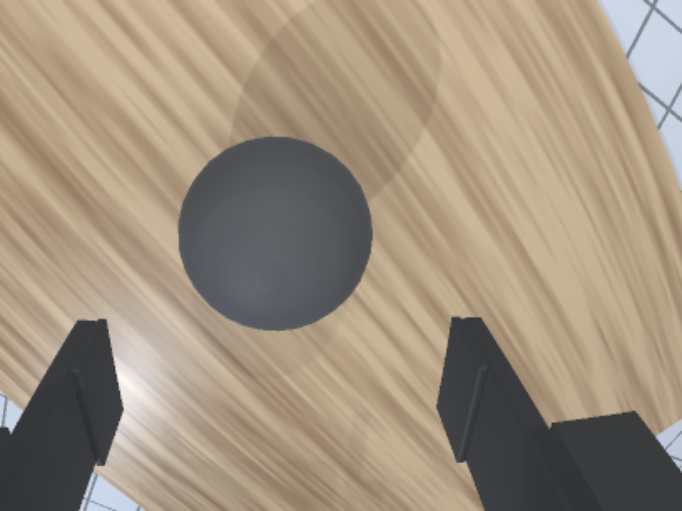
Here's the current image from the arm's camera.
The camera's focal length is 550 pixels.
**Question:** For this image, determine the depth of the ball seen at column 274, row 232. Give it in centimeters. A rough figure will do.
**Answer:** 13 centimeters

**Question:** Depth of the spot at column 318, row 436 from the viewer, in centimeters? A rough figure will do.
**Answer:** 23 centimeters

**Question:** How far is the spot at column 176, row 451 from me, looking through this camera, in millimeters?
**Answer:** 237 millimeters

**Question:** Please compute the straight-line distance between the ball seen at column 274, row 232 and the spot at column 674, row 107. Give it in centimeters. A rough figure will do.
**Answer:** 16 centimeters

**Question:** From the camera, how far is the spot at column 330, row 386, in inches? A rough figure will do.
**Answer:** 9 inches

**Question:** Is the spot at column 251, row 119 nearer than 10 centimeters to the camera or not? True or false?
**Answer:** false

